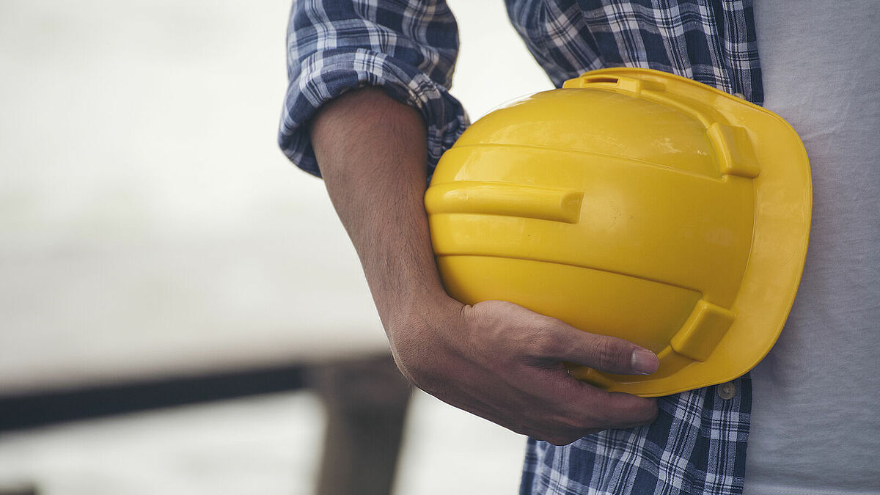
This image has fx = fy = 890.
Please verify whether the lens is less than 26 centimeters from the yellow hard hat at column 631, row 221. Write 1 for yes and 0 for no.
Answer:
0
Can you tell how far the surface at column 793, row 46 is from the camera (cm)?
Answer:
57.1 centimeters
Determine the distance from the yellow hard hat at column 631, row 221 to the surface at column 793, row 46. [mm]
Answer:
160 millimeters
